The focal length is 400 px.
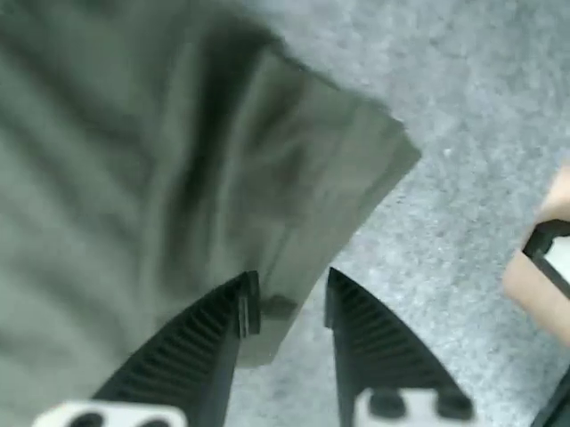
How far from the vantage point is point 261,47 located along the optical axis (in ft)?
0.433

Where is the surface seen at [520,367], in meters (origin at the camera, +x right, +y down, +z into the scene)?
(0.111, 0.072, 0.189)

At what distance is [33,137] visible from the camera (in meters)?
0.143

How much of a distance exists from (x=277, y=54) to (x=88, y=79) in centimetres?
6.4

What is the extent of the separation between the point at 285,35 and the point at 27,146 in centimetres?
9.9

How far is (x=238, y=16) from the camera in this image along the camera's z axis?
0.129 meters

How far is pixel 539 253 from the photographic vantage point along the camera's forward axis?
161mm

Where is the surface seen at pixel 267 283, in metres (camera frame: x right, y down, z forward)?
(-0.006, 0.027, 0.158)

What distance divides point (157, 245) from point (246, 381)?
8.0cm

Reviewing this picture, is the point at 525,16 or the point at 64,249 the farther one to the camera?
the point at 64,249

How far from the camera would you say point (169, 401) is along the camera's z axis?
8.0cm

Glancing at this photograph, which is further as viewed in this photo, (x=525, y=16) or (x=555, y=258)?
(x=555, y=258)

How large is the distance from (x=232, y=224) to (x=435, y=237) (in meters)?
0.080

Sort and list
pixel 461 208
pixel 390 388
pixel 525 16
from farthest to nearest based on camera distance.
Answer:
pixel 461 208 → pixel 525 16 → pixel 390 388

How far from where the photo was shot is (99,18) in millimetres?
128

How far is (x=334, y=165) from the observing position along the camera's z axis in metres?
0.139

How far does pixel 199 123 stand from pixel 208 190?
24 millimetres

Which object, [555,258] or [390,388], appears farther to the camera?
[555,258]

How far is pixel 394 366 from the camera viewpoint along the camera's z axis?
0.285 feet

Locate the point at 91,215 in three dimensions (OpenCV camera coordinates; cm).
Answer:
(-7.4, 0.1, 15.5)

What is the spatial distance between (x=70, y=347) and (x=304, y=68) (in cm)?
14.8

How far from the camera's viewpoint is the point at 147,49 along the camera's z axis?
13.2 cm

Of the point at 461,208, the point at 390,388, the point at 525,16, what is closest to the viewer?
the point at 390,388
